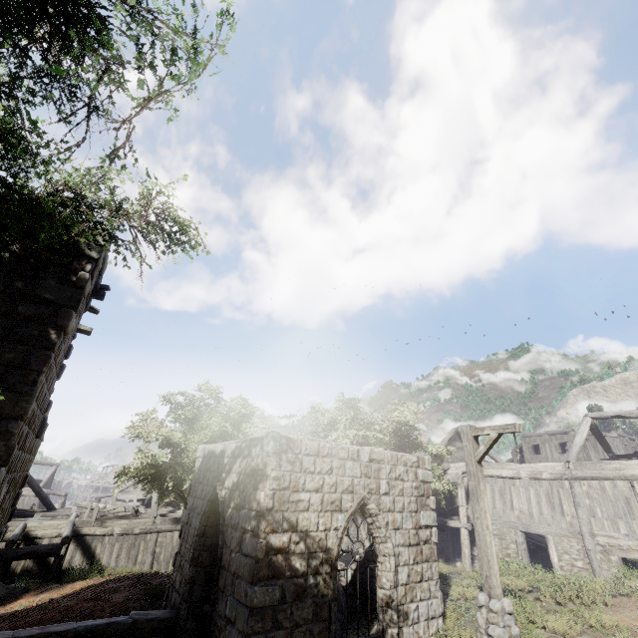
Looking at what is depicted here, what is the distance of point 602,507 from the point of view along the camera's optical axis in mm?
14625

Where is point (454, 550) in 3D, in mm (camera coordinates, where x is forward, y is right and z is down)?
(19156, 8111, 13918)

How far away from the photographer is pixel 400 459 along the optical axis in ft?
33.0

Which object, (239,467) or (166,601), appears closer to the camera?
(239,467)

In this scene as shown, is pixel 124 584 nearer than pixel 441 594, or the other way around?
pixel 441 594

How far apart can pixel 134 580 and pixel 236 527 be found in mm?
10493

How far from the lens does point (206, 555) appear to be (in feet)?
30.7

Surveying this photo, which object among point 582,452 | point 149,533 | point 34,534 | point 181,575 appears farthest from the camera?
point 582,452

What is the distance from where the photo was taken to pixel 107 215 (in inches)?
223

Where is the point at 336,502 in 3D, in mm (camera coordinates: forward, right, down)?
(8234, 450, 4748)

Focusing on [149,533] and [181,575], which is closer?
[181,575]

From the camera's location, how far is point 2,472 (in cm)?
521

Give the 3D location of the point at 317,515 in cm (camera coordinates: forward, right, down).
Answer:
(782, -4, 483)

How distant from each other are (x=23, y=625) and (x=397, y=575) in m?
11.8

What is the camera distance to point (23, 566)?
17.5 metres

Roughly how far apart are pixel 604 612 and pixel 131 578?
57.6 ft

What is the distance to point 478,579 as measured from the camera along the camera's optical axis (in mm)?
12648

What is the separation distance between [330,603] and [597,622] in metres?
7.62

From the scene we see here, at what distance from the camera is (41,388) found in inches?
242

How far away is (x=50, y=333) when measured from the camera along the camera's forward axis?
5996mm

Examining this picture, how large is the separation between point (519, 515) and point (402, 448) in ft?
22.6

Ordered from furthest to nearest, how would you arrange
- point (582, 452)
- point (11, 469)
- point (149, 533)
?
point (582, 452) > point (149, 533) > point (11, 469)

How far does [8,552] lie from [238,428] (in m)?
12.6
